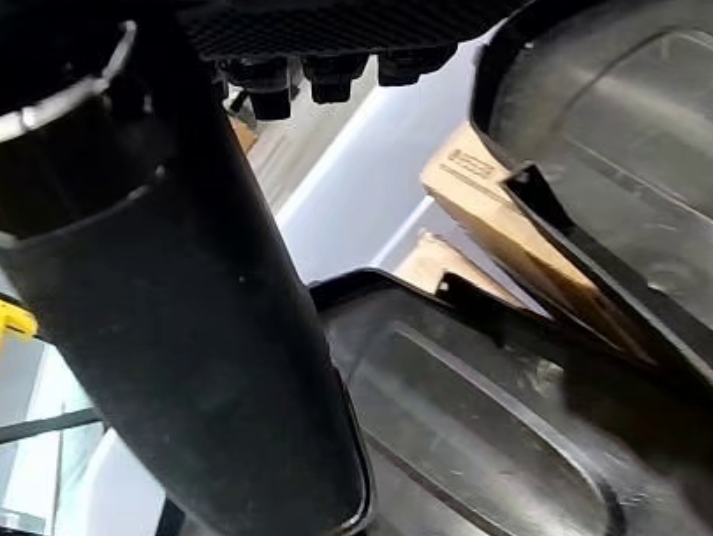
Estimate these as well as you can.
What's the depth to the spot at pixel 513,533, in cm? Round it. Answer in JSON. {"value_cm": 24}
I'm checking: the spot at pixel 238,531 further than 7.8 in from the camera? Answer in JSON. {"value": false}
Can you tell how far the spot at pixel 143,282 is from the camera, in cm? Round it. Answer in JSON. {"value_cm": 6}
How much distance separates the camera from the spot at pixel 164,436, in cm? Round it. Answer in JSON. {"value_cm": 7}
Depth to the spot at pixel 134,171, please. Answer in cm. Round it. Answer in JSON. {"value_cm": 5}
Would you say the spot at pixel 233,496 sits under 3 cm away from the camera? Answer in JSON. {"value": false}
